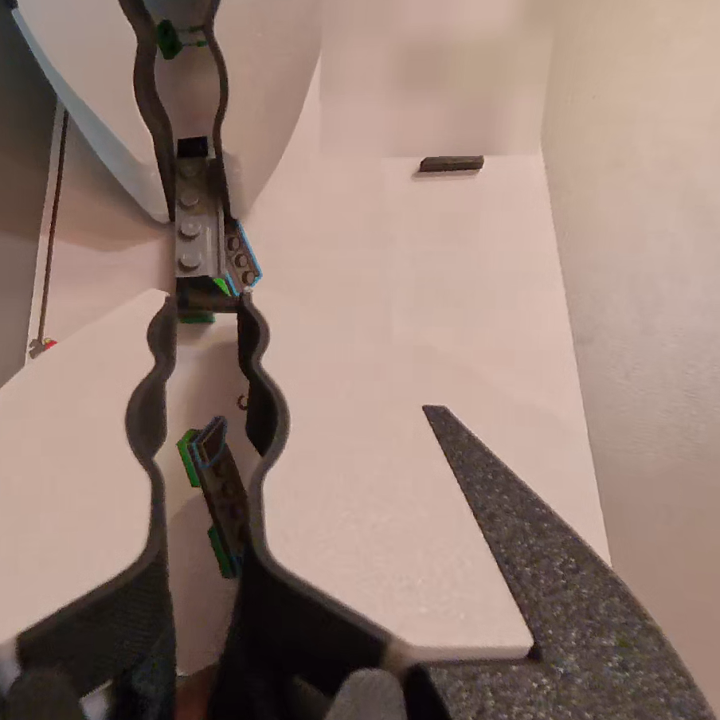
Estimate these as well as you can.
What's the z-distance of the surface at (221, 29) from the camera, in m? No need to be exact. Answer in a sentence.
The camera sees the surface at (221, 29) at a depth of 0.12 m.
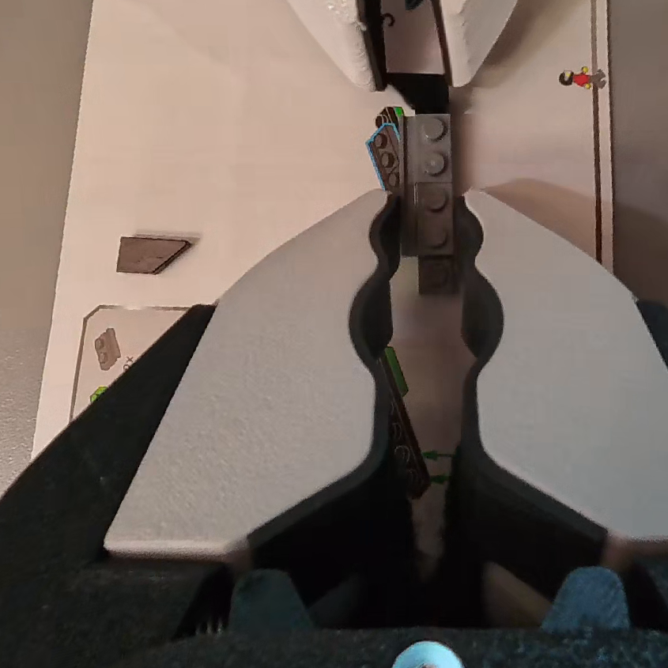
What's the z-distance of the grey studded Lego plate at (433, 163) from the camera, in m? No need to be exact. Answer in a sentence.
The camera sees the grey studded Lego plate at (433, 163) at a depth of 0.13 m.
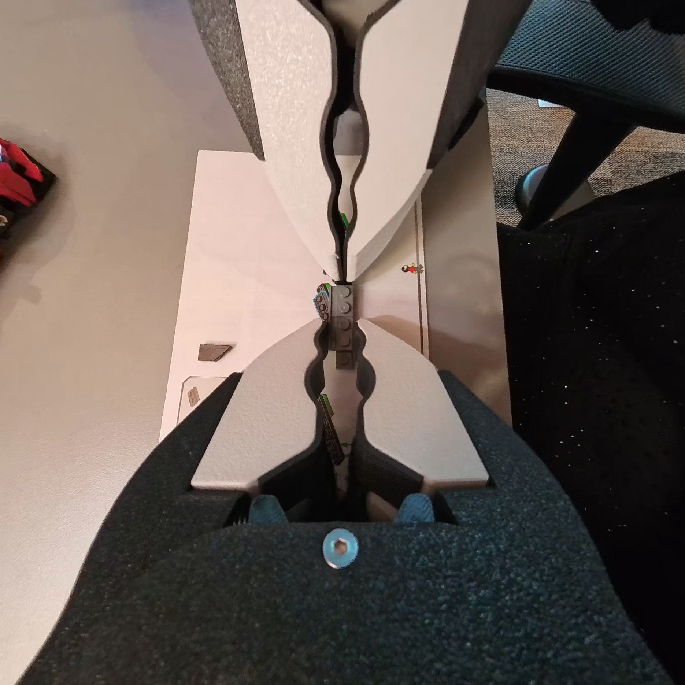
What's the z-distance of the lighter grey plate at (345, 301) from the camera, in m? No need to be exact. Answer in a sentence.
The camera sees the lighter grey plate at (345, 301) at a depth of 0.14 m.
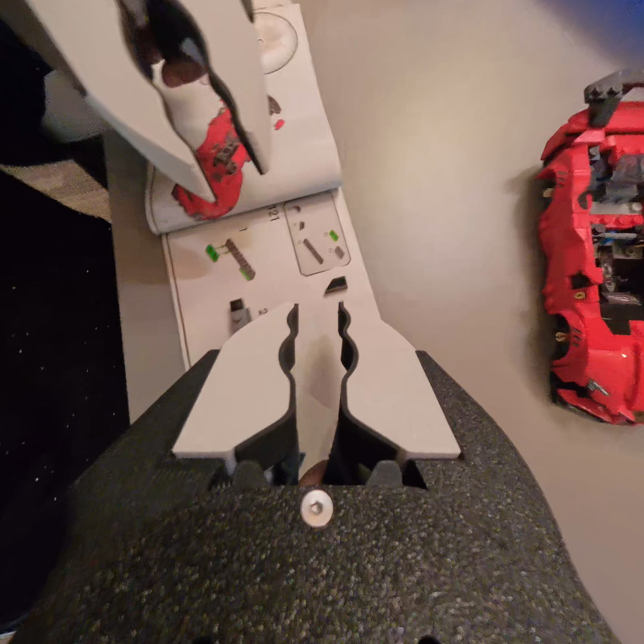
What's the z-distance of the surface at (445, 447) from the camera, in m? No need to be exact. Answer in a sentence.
The camera sees the surface at (445, 447) at a depth of 0.06 m.
